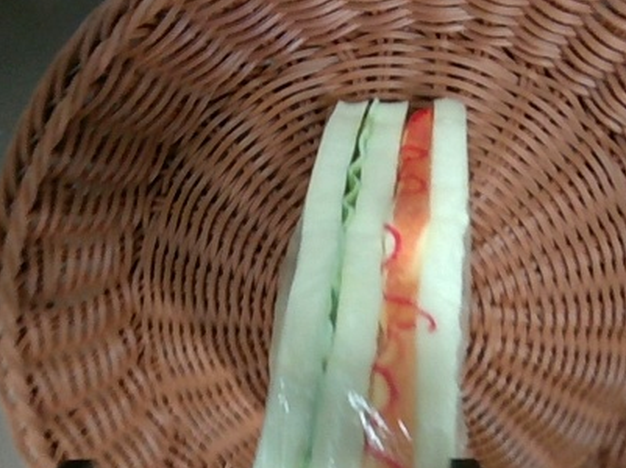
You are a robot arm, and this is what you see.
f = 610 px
Input: As seen in the photo, which lies farther from the camera: the basket near (150, 202) or the spot at (67, 145)? Use a full sentence.
Output: Of the basket near (150, 202) and the spot at (67, 145), the one with the larger depth is the basket near (150, 202).
Input: How long would a straight line from the wedge near (370, 359) to the spot at (375, 183) be? Use inches. Use a full sentence.
Output: The 3D distance between the wedge near (370, 359) and the spot at (375, 183) comes to 2.4 in.
Input: How far does the wedge near (370, 359) lie from the point of view of this shot? Use inches. Use a full sentence.
Output: From where the picture was taken, the wedge near (370, 359) is about 6.2 in away.
Input: How far does the camera sit from the spot at (375, 183)? Use inches. Use a full sentence.
Output: The camera's distance to the spot at (375, 183) comes out to 7.7 in.
